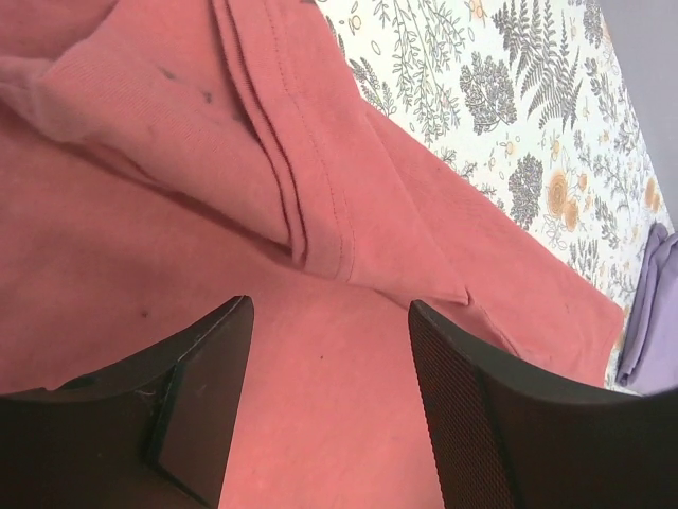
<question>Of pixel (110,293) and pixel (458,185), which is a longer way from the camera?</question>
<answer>Pixel (458,185) is further away.</answer>
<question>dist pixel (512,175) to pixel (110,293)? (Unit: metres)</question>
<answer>About 0.284 metres, straight-line.</answer>
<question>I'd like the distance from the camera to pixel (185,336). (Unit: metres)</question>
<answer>Depth: 0.104 metres.</answer>
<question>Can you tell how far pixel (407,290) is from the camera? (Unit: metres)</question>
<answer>Roughly 0.207 metres.</answer>
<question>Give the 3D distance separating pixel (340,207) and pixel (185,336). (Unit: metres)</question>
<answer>Straight line: 0.093 metres.</answer>
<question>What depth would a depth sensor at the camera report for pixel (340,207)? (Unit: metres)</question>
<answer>0.177 metres, roughly.</answer>
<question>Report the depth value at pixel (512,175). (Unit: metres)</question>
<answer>I'd say 0.314 metres.</answer>
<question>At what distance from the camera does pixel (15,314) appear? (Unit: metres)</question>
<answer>Roughly 0.125 metres from the viewpoint.</answer>
